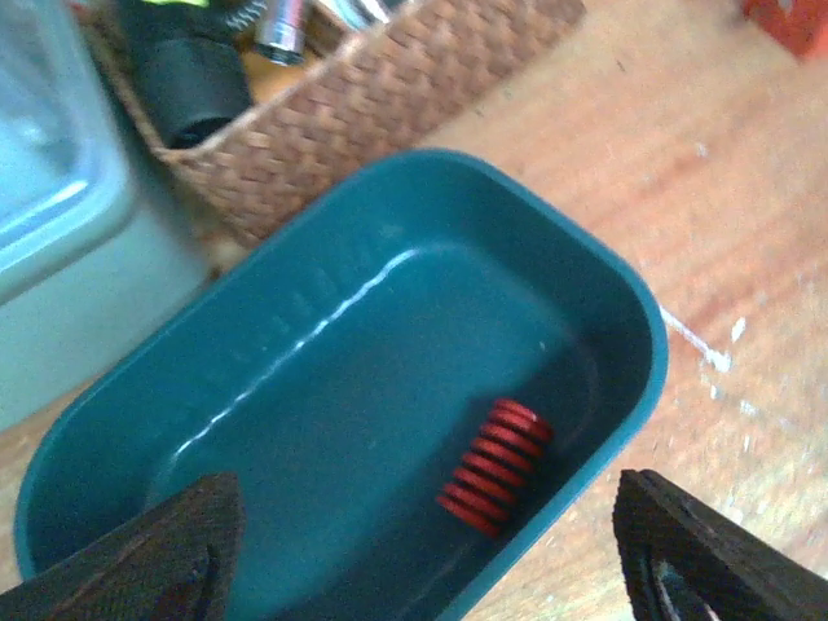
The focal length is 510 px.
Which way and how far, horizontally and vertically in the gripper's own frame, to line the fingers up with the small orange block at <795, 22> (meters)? 0.214 meters right, 0.101 meters up
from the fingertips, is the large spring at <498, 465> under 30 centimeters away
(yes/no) yes
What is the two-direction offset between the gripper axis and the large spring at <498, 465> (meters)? 0.030 meters right, 0.075 meters down
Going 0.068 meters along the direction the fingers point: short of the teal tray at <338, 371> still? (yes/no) yes
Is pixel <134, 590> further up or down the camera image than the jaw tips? down
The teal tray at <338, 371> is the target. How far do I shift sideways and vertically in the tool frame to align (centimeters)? 4.6 centimeters left, 6.8 centimeters down
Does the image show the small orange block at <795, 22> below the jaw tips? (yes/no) no
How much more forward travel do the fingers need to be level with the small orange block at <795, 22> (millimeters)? 268 millimeters
